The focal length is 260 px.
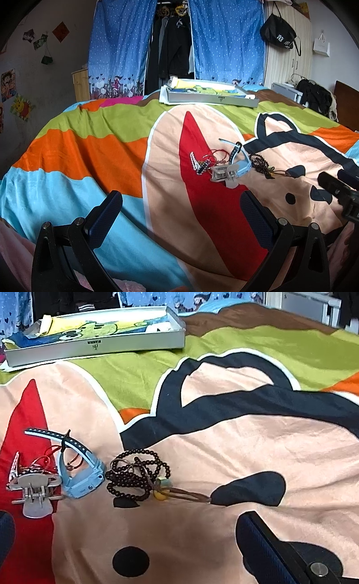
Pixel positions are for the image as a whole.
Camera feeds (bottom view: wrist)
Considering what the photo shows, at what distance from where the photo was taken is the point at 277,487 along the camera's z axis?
1.024 feet

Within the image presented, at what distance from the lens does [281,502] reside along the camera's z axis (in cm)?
30.2

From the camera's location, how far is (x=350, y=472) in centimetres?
28.0

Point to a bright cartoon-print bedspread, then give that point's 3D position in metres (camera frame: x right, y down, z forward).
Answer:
(281, 439), at (0.135, 0.003, 0.332)

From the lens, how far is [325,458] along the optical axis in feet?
1.000

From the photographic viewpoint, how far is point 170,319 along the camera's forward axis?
1.953 feet

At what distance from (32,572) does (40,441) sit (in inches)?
8.85

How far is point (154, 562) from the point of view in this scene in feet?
0.629

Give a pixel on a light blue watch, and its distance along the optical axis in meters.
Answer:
(83, 478), 0.294 meters

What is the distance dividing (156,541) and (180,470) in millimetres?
134

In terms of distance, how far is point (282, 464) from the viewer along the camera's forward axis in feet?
1.048

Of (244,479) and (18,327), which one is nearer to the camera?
(244,479)

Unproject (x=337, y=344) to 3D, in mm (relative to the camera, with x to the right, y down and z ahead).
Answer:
(378, -209, 506)

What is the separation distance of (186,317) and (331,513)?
555 millimetres

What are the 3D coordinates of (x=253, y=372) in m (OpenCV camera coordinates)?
(0.133, -0.113, 0.443)

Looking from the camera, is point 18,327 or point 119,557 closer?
point 119,557

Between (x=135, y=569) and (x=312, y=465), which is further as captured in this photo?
(x=312, y=465)

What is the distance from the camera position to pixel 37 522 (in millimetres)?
234

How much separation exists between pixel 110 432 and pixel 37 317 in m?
1.016

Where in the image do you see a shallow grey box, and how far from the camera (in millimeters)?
(97,343), 427 millimeters

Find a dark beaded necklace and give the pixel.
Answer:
[139, 474]
